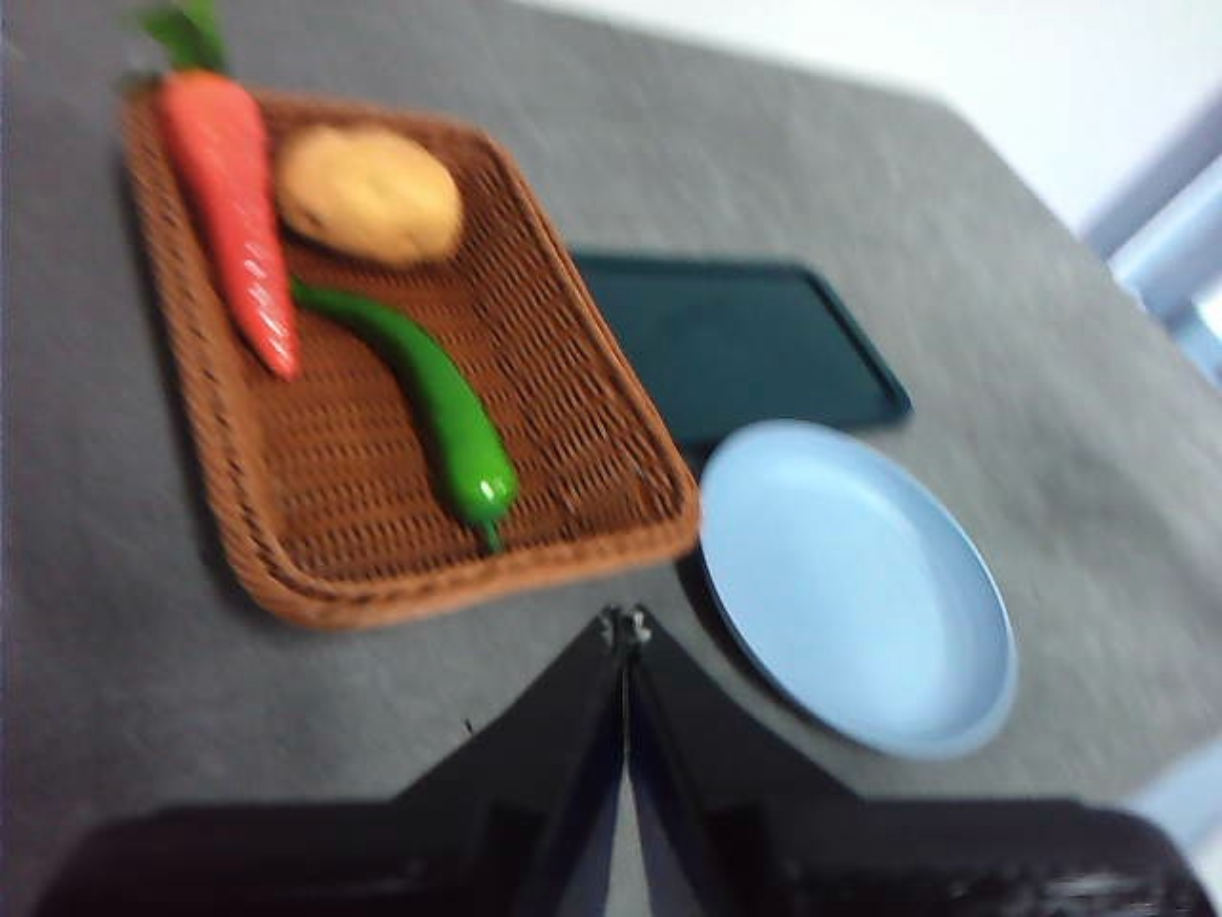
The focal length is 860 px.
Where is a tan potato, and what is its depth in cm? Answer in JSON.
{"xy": [369, 190], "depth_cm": 41.4}
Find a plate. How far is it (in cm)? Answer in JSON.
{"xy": [856, 581], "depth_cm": 49.0}
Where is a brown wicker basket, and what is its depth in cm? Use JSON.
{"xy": [573, 402], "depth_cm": 43.1}
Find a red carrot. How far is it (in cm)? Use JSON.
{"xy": [230, 182], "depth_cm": 37.3}
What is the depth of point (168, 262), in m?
0.34
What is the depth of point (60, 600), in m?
0.30
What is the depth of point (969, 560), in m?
0.52
